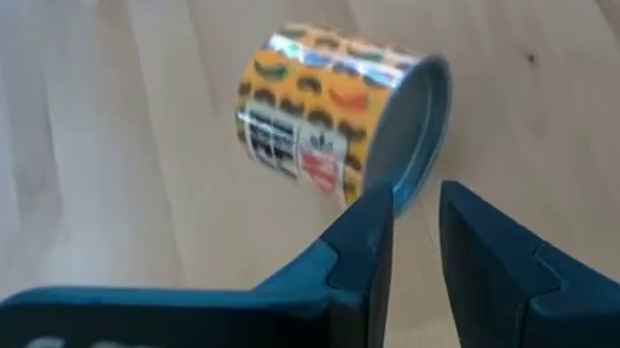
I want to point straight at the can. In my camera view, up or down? up
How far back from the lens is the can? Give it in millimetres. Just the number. 146
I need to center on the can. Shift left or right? left
